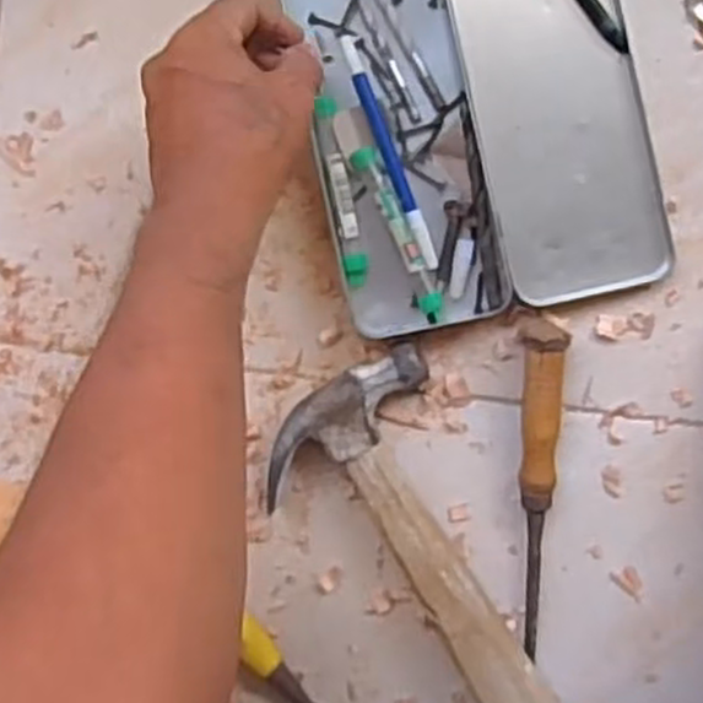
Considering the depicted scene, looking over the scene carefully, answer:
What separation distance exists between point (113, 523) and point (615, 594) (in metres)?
0.36

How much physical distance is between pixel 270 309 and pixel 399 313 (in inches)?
3.08

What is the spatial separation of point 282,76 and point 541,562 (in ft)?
1.08

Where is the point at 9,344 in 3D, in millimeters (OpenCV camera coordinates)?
(-207, -8, 623)

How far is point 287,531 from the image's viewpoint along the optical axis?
621 mm

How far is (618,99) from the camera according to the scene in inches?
21.57

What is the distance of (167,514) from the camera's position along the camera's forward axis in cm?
35.7

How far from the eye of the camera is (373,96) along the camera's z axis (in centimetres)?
56.9

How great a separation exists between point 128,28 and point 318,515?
1.042ft

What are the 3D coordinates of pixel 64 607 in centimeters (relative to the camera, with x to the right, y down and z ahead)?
(-8.8, 7.8, 33.0)

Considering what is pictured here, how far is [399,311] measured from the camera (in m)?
0.59

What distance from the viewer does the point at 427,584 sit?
22.86 inches

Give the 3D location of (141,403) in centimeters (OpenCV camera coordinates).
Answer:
(-7.6, 1.7, 37.3)

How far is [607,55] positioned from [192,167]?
264mm

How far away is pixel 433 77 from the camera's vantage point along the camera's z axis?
1.847 ft

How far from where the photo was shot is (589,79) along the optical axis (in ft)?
1.80

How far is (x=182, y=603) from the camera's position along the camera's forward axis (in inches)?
13.49

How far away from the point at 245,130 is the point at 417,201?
0.16 meters
